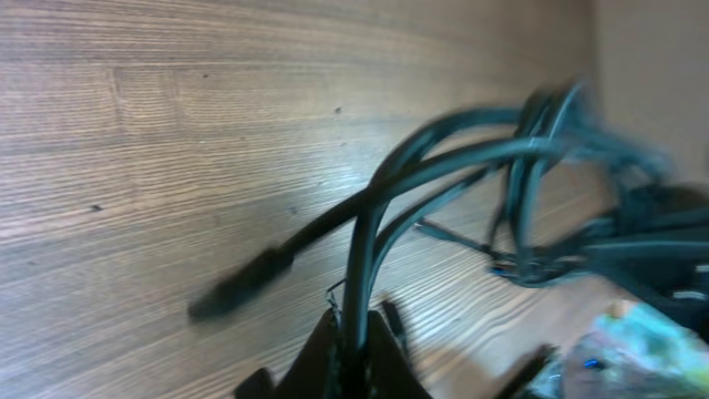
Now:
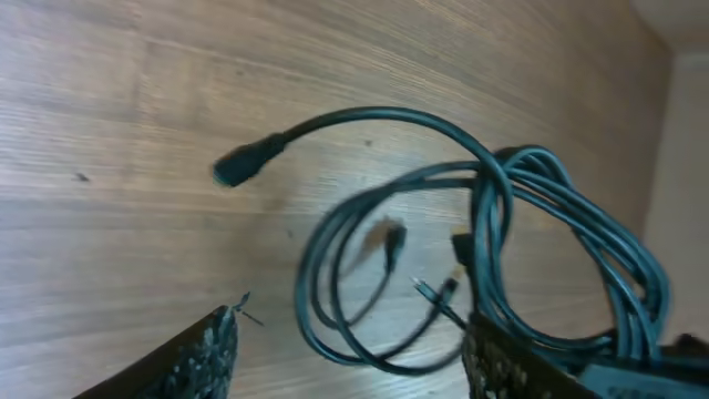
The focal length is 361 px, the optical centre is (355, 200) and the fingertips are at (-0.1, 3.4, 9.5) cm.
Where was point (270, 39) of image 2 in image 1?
[222, 36]
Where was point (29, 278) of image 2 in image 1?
[81, 309]
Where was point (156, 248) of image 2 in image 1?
[180, 254]
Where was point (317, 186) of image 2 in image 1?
[304, 162]
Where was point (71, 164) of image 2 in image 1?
[83, 199]
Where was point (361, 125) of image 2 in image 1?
[327, 96]
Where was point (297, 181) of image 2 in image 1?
[285, 161]
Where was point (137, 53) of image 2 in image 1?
[109, 81]
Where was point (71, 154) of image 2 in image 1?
[80, 190]
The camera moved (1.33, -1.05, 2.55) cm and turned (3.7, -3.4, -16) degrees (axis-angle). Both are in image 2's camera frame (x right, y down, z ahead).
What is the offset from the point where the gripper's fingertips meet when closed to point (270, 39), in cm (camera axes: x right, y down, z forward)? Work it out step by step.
Match in image 1: (222, 36)
Lens distortion: small
Without the rotation = (222, 36) rotated by (-3.7, 3.4, 16) degrees = (294, 40)
Disparity in x = 294 - 270 = 24 px
Pixels from centre = 294 - 355 = -61 px
Depth = (focal length * move right - pixels from centre * move ahead) / disparity = (361 * 1.33 - (-61) * 2.55) / 24 = (480.13 - (-155.55)) / 24 = 635.68 / 24 = 26.5 cm
Right of the camera = (x - centre x) * depth / focal length = (270 - 355) * 26.5 / 361 = -6.2 cm
Down from the camera = (y - centre y) * depth / focal length = (39 - 200) * 26.5 / 361 = -11.8 cm
Offset = (right, down, depth) - fingertips = (-6.2, -11.8, 26.5) - (-0.1, 3.4, 9.5) = (-6.1, -15.2, 17.0) cm
Between the fingers? no
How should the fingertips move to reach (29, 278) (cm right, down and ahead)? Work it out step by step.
Match in image 1: (81, 309)
Lens distortion: small
Without the rotation = (81, 309) rotated by (-3.7, 3.4, 16) degrees = (88, 254)
Disparity in x = 88 - 29 = 59 px
Pixels from centre = 88 - 355 = -267 px
Depth = (focal length * move right - pixels from centre * move ahead) / disparity = (361 * 1.33 - (-267) * 2.55) / 59 = (480.13 - (-680.85)) / 59 = 1160.98 / 59 = 19.7 cm
Right of the camera ~ -18.1 cm
Down from the camera ~ 4.3 cm
Offset = (right, down, depth) - fingertips = (-18.1, 4.3, 19.7) - (-0.1, 3.4, 9.5) = (-18.0, 0.9, 10.2) cm
Between the fingers? no
